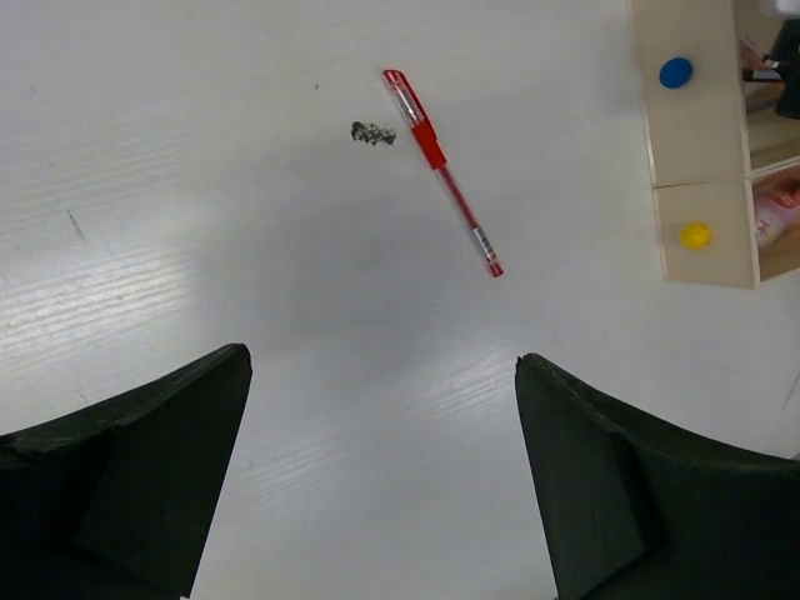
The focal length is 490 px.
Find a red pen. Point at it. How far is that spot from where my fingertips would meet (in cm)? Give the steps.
Where the fingertips would meet: pixel (380, 359), depth ≈ 14.9 cm
Red pen: pixel (413, 111), depth ≈ 30.3 cm
Ahead = object depth - fingertip depth = 30.3 - 14.9 = 15.4 cm
Right of the fingertips ≈ 1.4 cm
Down from the fingertips ≈ -13.6 cm
Total distance = √(ahead² + right² + down²) = √(15.4² + 1.4² + (-13.6)²) = 20.6 cm
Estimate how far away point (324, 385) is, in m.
0.314
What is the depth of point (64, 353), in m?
0.266
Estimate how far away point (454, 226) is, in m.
0.327
